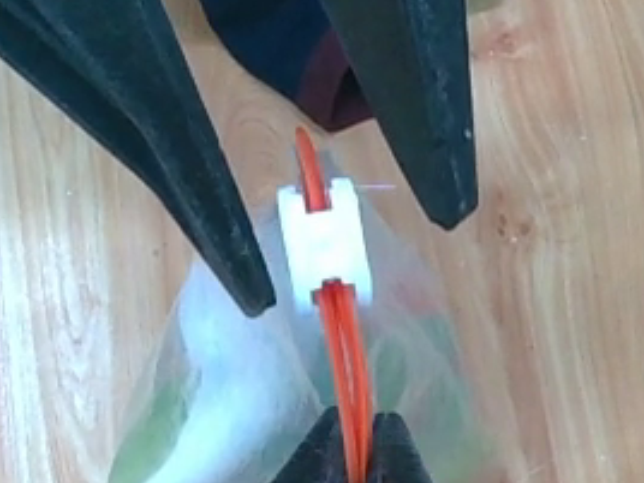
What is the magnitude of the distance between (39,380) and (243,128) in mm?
137

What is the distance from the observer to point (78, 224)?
0.40 meters

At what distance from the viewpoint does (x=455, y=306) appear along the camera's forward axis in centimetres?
40.9

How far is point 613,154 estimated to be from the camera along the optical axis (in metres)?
0.44

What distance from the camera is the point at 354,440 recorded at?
12.5cm

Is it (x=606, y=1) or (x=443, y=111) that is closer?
(x=443, y=111)

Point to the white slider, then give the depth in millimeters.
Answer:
(318, 239), 113 millimeters

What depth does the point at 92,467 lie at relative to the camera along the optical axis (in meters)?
0.37

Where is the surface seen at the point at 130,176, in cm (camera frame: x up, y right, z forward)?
(2.7, -8.0, 40.7)

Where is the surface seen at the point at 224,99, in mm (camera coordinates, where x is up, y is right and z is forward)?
(62, -42, 424)

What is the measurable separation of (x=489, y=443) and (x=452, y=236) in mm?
93

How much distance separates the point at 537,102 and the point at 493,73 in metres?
0.03

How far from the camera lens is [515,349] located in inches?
16.00

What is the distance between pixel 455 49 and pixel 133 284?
27.5 cm

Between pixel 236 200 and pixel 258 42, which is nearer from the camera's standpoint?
pixel 236 200

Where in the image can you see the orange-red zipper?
(340,344)

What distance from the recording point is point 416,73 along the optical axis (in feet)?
0.47

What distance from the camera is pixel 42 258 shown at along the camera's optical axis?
1.291 feet

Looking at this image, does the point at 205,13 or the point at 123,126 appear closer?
the point at 123,126
